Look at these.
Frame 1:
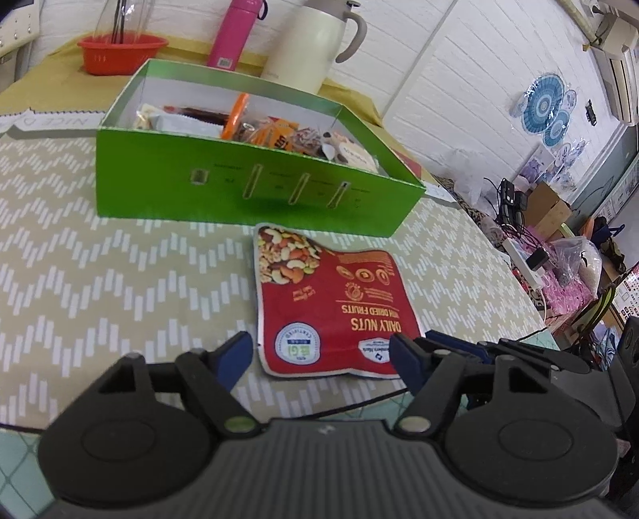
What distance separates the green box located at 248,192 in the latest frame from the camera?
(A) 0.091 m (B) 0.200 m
(B)
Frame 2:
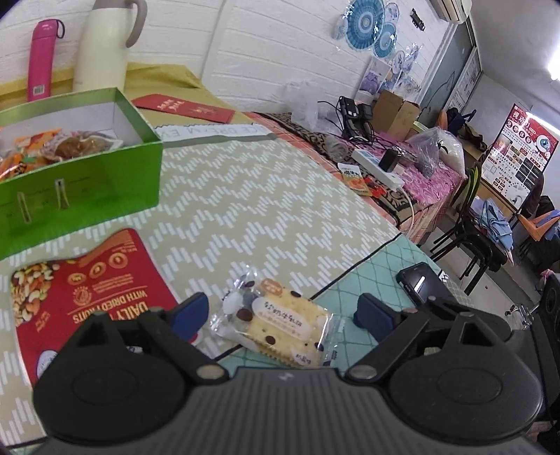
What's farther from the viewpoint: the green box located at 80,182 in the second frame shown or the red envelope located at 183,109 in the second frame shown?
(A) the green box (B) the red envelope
(B)
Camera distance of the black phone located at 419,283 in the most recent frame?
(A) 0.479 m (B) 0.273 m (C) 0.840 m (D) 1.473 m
(B)
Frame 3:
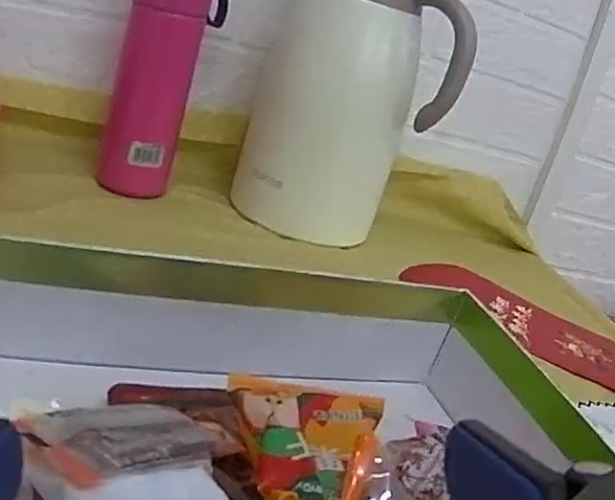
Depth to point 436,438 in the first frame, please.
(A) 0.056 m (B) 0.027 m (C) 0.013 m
(A)
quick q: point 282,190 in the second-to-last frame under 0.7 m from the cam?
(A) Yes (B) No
(A)
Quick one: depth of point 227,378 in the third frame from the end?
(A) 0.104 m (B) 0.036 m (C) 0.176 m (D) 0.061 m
(A)
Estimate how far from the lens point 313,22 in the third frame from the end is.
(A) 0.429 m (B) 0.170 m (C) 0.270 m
(A)
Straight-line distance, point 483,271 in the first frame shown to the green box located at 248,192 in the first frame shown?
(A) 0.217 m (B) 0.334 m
(B)
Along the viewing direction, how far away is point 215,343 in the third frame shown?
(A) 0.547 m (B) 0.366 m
(B)
